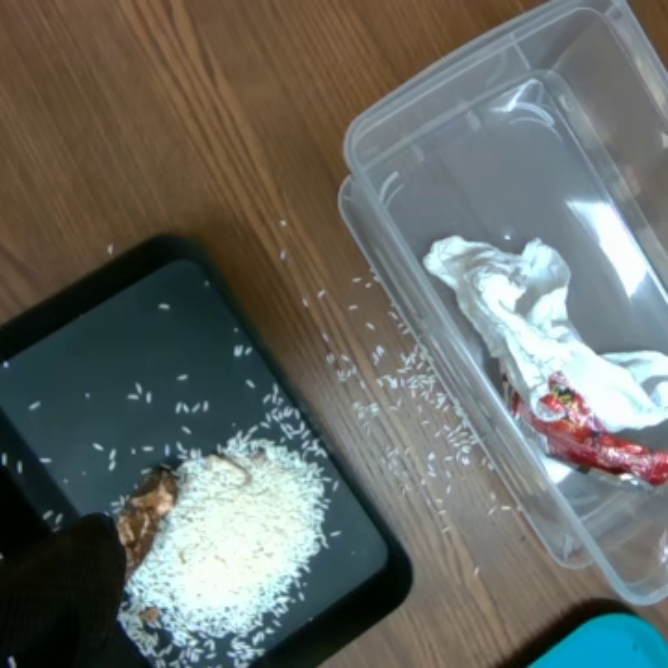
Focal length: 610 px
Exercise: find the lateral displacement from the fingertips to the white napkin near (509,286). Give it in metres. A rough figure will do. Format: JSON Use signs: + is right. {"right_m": 0.06}
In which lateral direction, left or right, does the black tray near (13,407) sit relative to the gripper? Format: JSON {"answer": "left"}
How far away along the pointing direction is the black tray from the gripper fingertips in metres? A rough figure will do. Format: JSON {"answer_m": 0.24}
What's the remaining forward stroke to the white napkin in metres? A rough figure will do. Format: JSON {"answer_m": 0.27}
